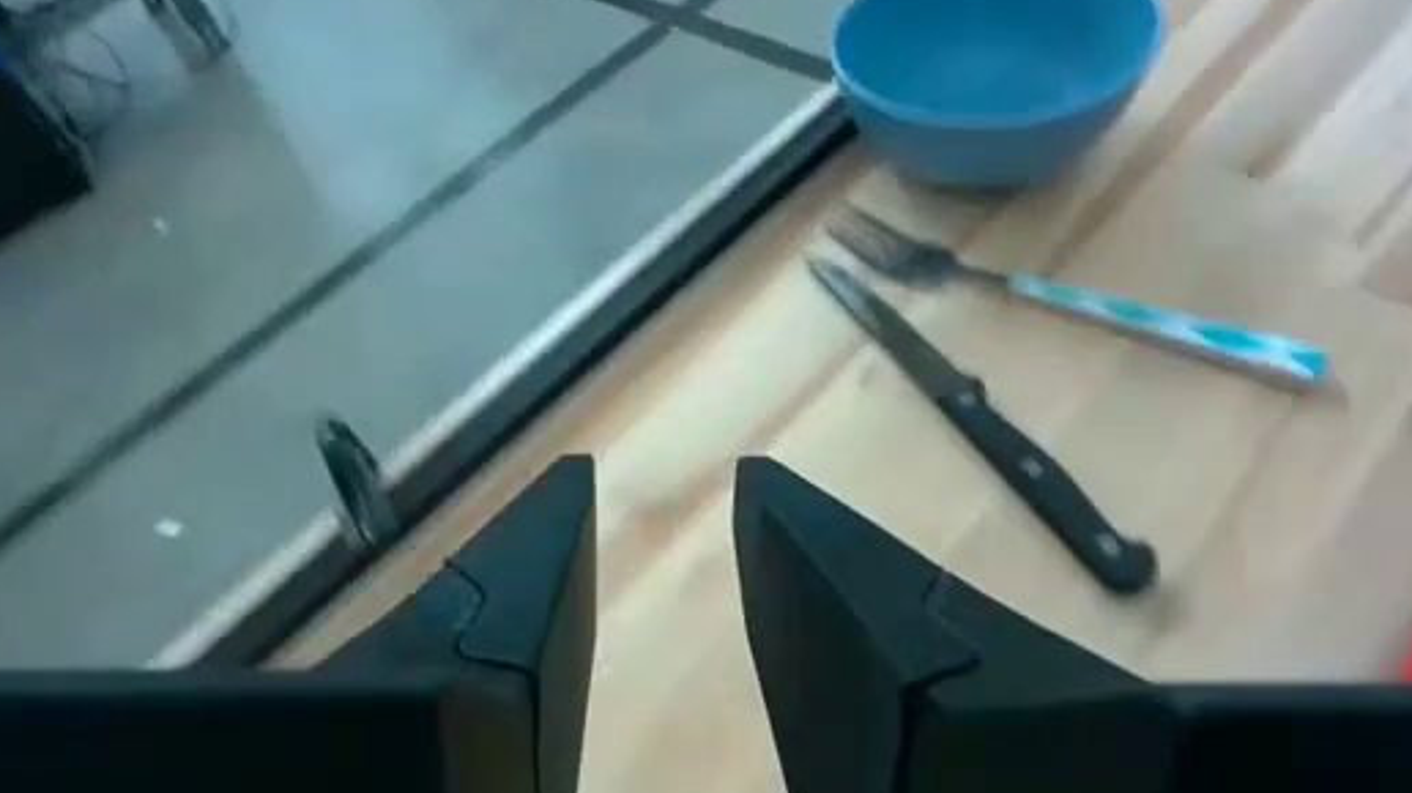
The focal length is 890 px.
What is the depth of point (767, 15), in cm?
212.2
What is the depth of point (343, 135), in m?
2.283
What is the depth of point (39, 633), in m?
1.530
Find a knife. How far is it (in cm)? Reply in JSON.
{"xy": [1117, 559], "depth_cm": 31.6}
